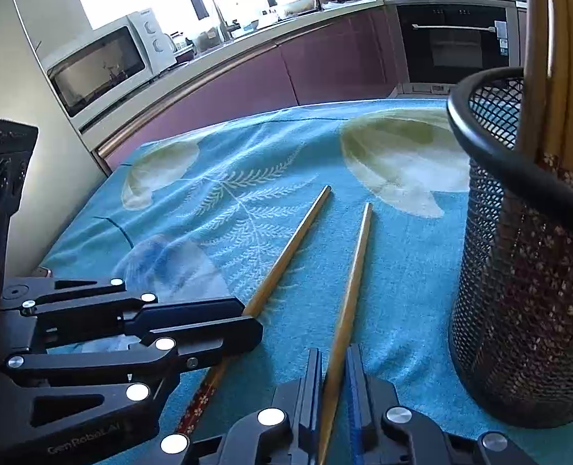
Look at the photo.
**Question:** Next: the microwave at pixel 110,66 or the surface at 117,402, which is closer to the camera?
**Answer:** Should be the surface at 117,402.

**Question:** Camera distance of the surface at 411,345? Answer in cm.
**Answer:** I'd say 11.3 centimetres.

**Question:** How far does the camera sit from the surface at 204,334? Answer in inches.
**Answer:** That's 4.8 inches.

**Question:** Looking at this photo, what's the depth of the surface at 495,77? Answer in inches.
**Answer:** Somewhere near 2.6 inches.

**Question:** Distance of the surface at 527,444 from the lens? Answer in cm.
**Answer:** I'd say 6.5 centimetres.

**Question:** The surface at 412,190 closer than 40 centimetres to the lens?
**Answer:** Yes.

